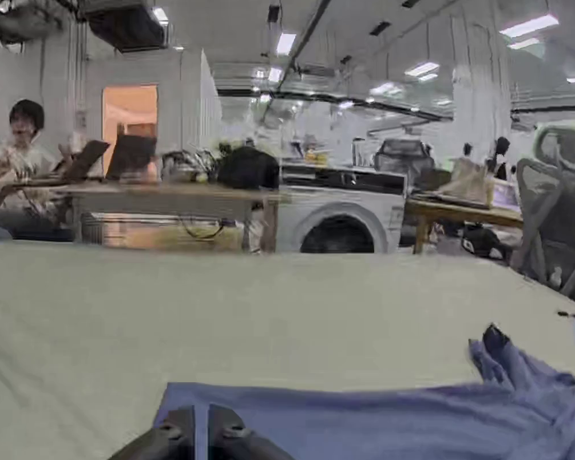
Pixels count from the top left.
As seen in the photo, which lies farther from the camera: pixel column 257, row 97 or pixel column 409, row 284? pixel column 257, row 97
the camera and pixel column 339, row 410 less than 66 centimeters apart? Yep
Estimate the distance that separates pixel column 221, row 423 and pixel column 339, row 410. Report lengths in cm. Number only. 29
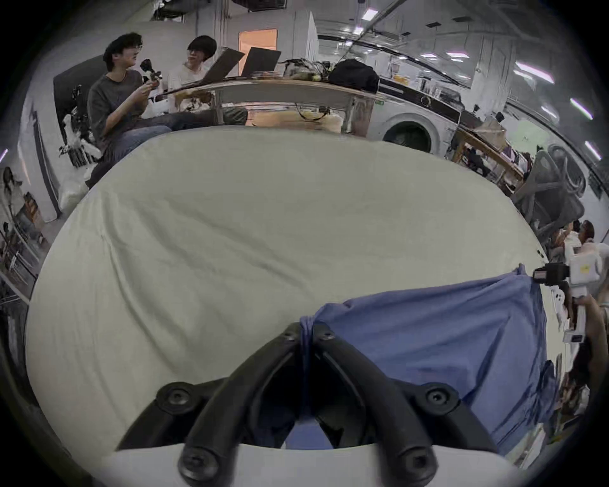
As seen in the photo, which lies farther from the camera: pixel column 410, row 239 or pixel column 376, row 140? pixel column 376, row 140
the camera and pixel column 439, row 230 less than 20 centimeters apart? Nope
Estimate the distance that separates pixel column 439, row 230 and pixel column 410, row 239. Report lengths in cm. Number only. 9
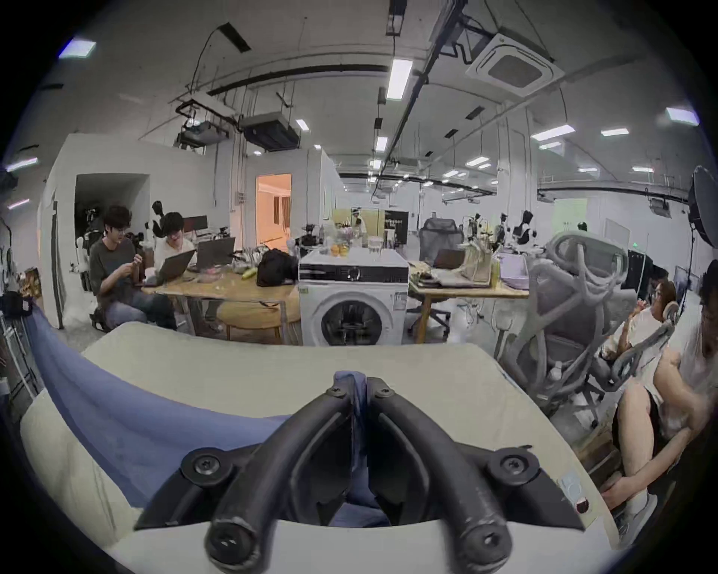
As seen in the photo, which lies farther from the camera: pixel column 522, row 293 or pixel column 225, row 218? pixel column 225, row 218
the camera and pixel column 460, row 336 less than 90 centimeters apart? Nope
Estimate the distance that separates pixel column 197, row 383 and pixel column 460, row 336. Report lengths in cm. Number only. 216
